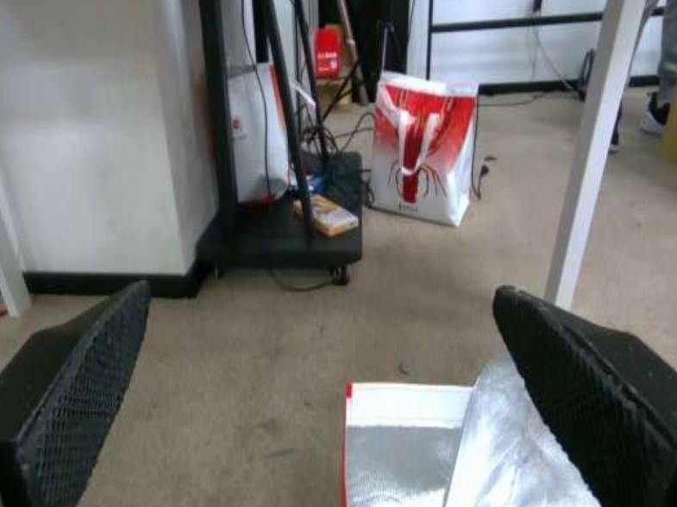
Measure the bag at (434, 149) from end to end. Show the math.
Physical span ≈ 28.1 cm
Opposite edges: (373, 145), (472, 153)
Span in the image = sqrt((472 - 373)^2 + (153 - 145)^2) = 99 px
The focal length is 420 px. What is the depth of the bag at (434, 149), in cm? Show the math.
Distance from the camera = focal length * physical span / span in the image = 420 * 28.1 / 99 = 119.2 cm
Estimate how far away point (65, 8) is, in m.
0.828
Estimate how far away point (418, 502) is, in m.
0.324
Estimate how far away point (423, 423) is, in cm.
29.4
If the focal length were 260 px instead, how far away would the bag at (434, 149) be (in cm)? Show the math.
Distance from the camera = focal length * physical span / span in the image = 260 * 28.1 / 99 = 73.8 cm
